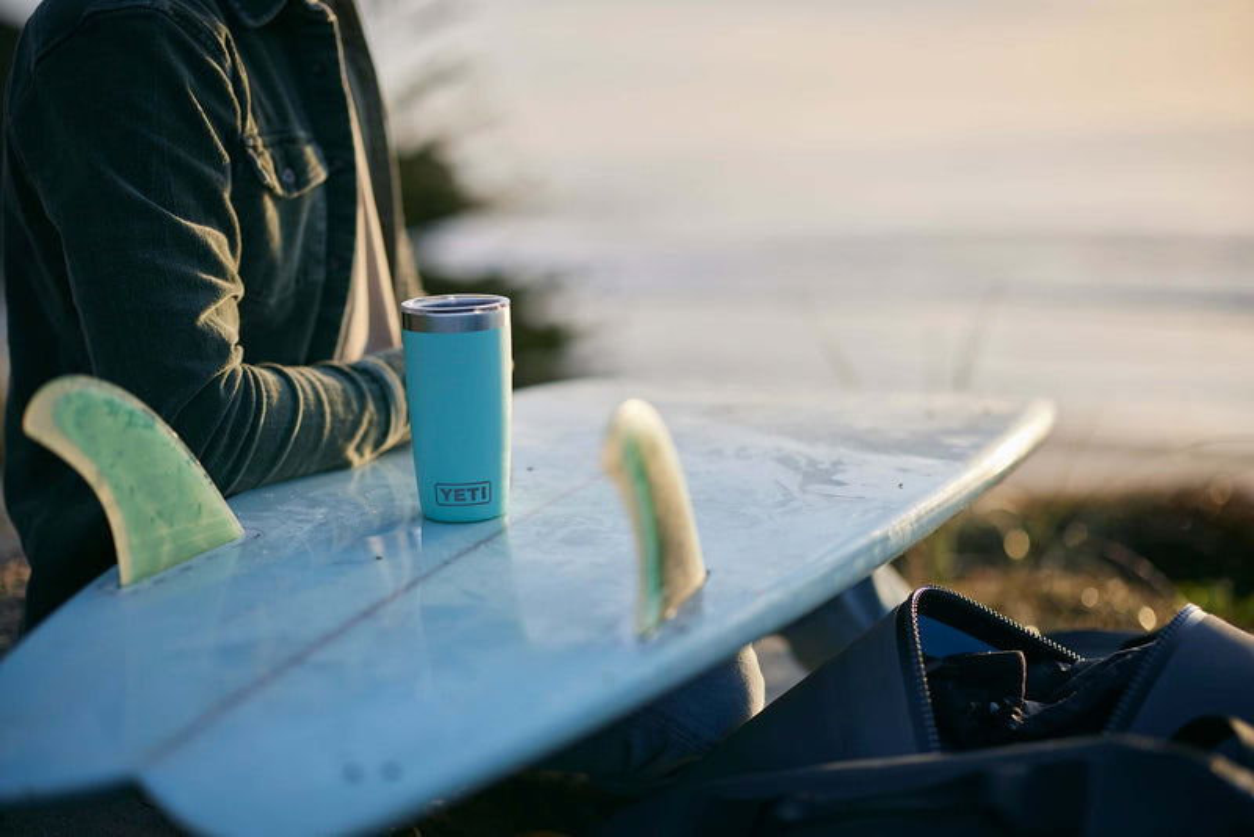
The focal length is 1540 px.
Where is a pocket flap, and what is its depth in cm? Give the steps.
Position in the image: (286, 163)
Edge pixels: (245, 146), (325, 179)
Size in the image = √((325 - 245)² + (179 - 146)²) = 87 px
True size ≈ 8.1 cm
Distance from the camera = focal length × true size / size in the image = 1540 × 8.1 / 87 = 143.4 cm
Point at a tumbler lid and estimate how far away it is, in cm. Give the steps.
Position in the image: (455, 312)
Edge pixels: (402, 315), (508, 311)
Size in the image = √((508 - 402)² + (315 - 311)²) = 106 px
True size ≈ 7.9 cm
Distance from the camera = focal length × true size / size in the image = 1540 × 7.9 / 106 = 114.8 cm
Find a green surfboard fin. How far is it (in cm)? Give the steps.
Position in the image: (654, 511)
Edge pixels: (632, 398), (673, 615)
Size in the image = √((673 - 632)² + (615 - 398)²) = 221 px
True size ≈ 14.8 cm
Distance from the camera = focal length × true size / size in the image = 1540 × 14.8 / 221 = 103.1 cm
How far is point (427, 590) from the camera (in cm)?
108.7
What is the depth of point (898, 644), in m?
1.145
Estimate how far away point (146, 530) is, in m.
1.111
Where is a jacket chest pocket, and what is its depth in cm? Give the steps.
Position in the image: (279, 220)
Edge pixels: (276, 317), (282, 135)
Size in the image = √((282 - 276)² + (317 - 135)²) = 182 px
True size ≈ 17.1 cm
Distance from the camera = focal length × true size / size in the image = 1540 × 17.1 / 182 = 144.7 cm
